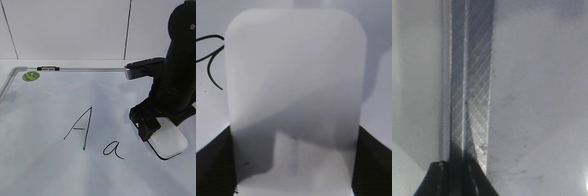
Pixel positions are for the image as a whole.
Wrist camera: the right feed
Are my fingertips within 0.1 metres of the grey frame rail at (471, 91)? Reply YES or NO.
YES.
